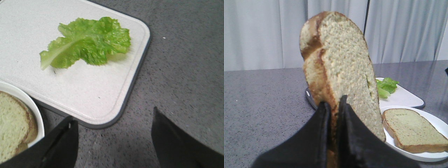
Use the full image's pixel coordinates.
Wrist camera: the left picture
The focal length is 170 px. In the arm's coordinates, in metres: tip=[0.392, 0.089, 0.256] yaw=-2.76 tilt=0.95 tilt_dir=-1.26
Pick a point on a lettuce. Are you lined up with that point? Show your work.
Lettuce: at (87, 42)
Going straight down, the gripper lands at: (105, 160)
Offset right in the image: about -0.033 m
Offset up in the image: about 0.180 m
Image right, in the arm's axes = (cos(yaw), sin(yaw)) = (cos(-2.76), sin(-2.76)) = (-0.928, -0.372)
Image up, in the arm's axes = (-sin(yaw), cos(yaw)) = (0.372, -0.928)
Move = offset right * image right + offset up * image up = -0.033 * (-0.928, -0.372) + 0.180 * (0.372, -0.928) = (0.098, -0.155) m
Goal = tip + move = (0.392, 0.089) + (0.098, -0.155) = (0.490, -0.066) m
Length of the move = sqrt(0.098^2 + (-0.155)^2) = 0.183 m
Lined up (within 0.02 m)? 0.183 >= 0.02, so no
